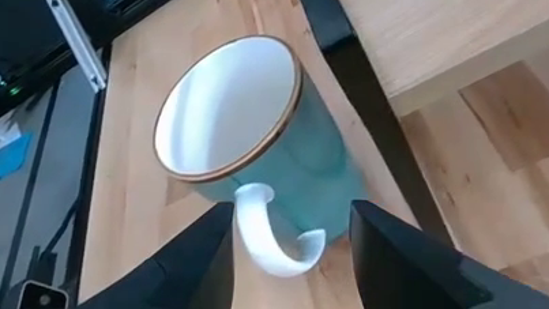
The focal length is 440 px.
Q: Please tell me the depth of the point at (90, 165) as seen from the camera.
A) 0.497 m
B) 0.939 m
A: A
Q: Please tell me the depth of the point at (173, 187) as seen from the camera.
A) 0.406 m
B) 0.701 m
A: A
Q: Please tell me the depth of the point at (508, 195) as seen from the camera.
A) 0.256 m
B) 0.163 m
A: A
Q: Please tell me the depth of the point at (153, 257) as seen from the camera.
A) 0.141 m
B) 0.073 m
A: B
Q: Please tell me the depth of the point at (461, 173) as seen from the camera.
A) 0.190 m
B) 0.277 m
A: B
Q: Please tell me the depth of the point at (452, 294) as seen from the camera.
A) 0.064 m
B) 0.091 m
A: A
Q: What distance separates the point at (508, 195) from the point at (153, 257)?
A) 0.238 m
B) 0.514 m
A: A
